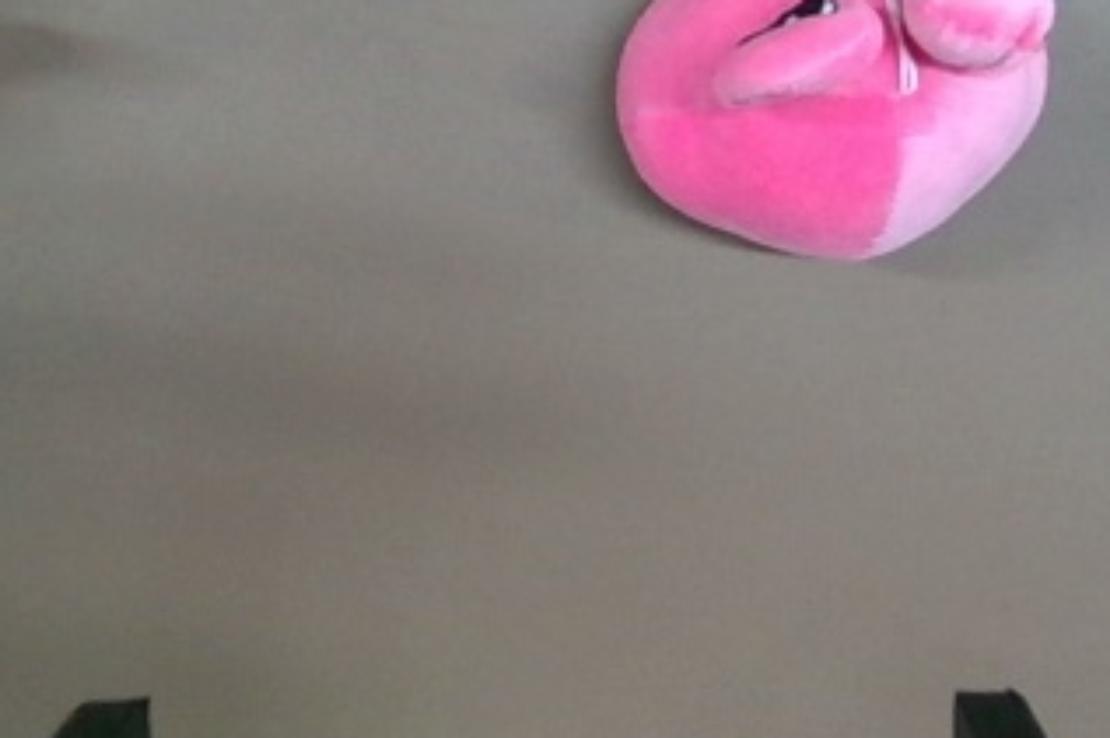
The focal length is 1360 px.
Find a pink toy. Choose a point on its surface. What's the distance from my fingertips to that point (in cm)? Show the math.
Where the fingertips would meet: at (556, 715), depth ≈ 16.4 cm
Pink toy: at (835, 78), depth ≈ 49.9 cm
Forward = object depth − fingertip depth = 49.9 − 16.4 = 33.5 cm
Right of the fingertips ≈ 8.0 cm
Down from the fingertips ≈ -11.3 cm
Straight-line distance = √(forward² + right² + down²) = √(33.5² + 8.0² + (-11.3)²) = 36.2 cm
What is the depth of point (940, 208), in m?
0.594
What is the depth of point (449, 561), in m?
0.722
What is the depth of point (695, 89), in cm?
56.5
